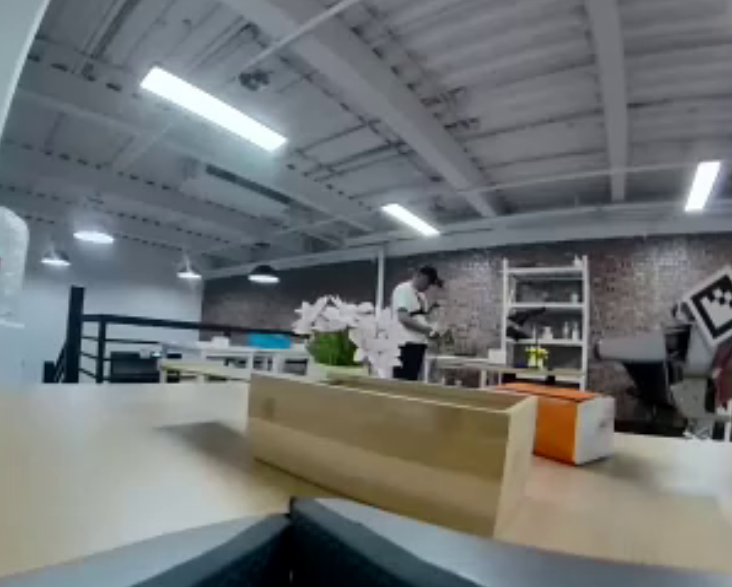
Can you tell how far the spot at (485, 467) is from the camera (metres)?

The camera is 0.221 m from the spot at (485, 467).

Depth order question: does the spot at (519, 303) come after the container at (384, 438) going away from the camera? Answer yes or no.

Yes.

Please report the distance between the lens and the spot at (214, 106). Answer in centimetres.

The depth is 210.2 cm.

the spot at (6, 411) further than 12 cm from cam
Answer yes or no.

Yes.

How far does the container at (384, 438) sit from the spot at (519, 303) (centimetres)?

Just about 448.6 cm.

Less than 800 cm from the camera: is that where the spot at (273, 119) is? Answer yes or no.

Yes.

